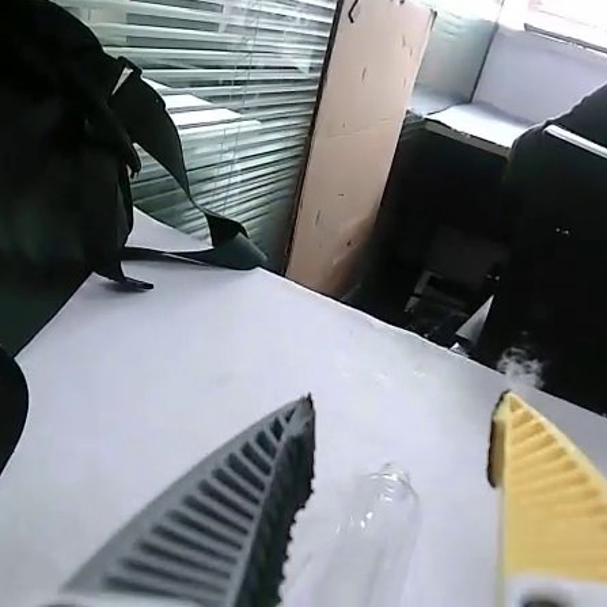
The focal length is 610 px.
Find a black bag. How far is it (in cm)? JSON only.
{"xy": [38, 117], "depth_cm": 43.4}
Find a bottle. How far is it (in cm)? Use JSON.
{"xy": [357, 569], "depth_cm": 30.7}
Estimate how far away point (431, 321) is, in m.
1.782
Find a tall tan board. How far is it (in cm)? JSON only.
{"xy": [379, 37], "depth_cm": 109.4}
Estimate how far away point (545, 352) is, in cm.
63.9
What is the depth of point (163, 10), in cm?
66.6
